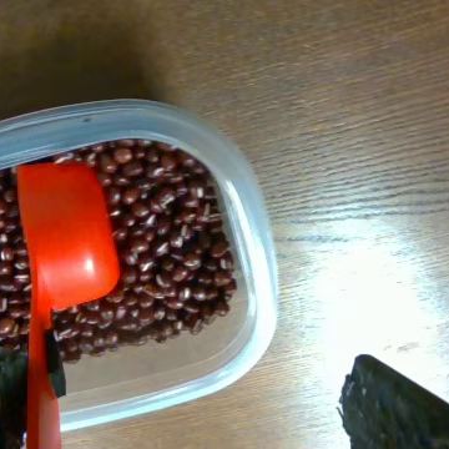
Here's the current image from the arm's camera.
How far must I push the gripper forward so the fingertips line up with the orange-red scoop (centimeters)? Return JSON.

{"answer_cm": 6.4}

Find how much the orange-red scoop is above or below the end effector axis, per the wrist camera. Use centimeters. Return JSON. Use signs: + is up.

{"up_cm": 1.8}

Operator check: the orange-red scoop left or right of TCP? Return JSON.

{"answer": "left"}

